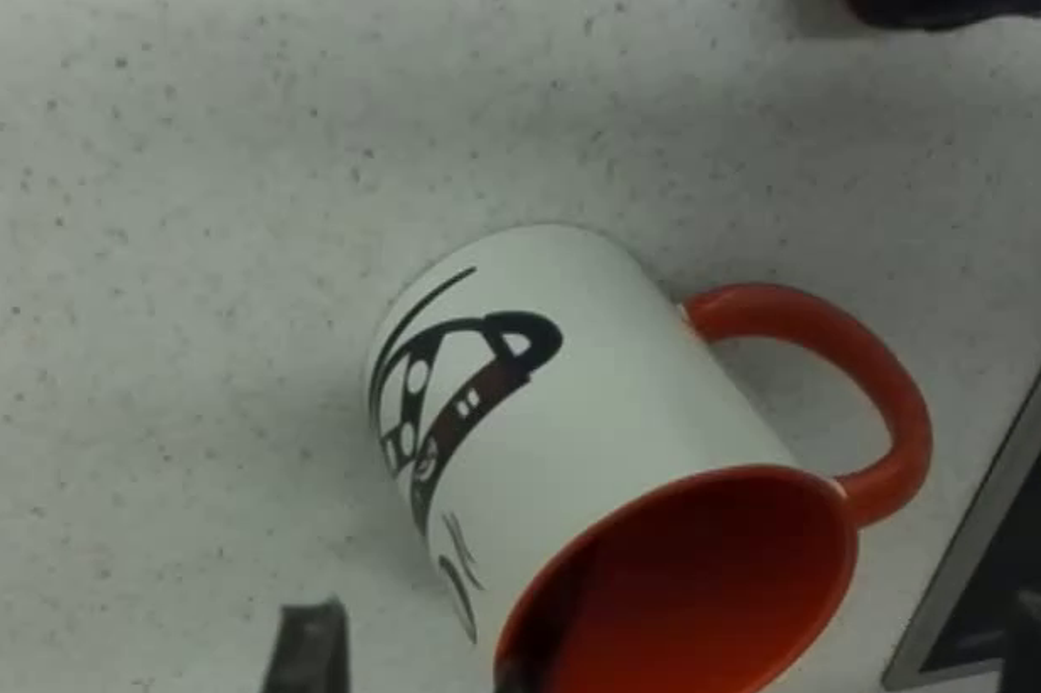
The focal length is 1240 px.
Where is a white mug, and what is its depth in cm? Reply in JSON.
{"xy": [601, 484], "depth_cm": 23.6}
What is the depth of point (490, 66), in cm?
26.8
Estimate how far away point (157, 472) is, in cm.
31.1
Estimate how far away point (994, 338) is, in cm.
38.2
